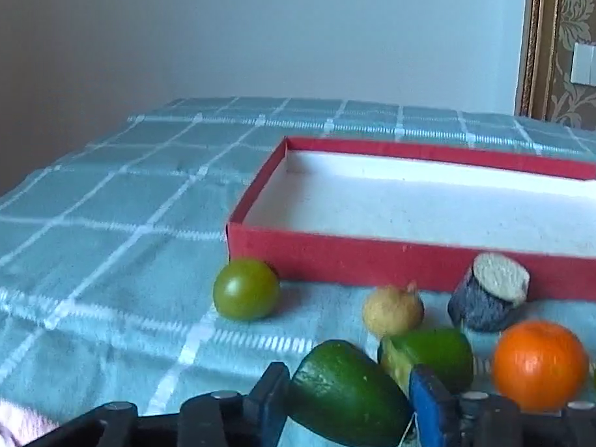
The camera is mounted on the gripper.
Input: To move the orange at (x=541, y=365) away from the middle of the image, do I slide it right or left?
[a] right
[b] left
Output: a
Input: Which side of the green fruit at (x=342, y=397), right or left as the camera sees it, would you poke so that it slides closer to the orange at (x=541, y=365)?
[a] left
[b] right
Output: a
